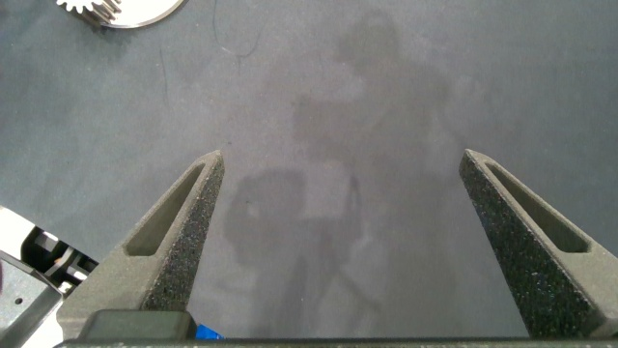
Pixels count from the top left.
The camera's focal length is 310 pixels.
### Where along the depth axis is the spot at (159, 243), counting from the camera?
1. 13.0 centimetres
2. 8.7 centimetres
2

### If I'm looking through this camera, how far away is the spot at (320, 126)?
1. 18.1 centimetres
2. 30.2 centimetres
3. 50.4 centimetres
2

### What depth would a depth sensor at the camera report for the spot at (415, 111)?
1. 31.2 centimetres
2. 49.6 centimetres
1

### How far do you reckon the spot at (282, 142) is from the spot at (325, 206)?
1. 2.6 centimetres
2. 7.4 centimetres
3. 4.4 centimetres
4. 1.6 centimetres
2

### Is the spot at (282, 142) less than 49 centimetres from the camera?
1. No
2. Yes
2

### Given 16 centimetres, is the spot at (325, 206) nearer the camera than that?
1. Yes
2. No
2

### What's the distance to the spot at (388, 259) from the camera position?
1. 14.9 centimetres
2. 7.0 centimetres
3. 31.4 centimetres
4. 66.4 centimetres
3

### I'd like the distance from the camera to the spot at (279, 26).
1. 10.3 centimetres
2. 49.9 centimetres
3. 17.4 centimetres
4. 29.5 centimetres
4

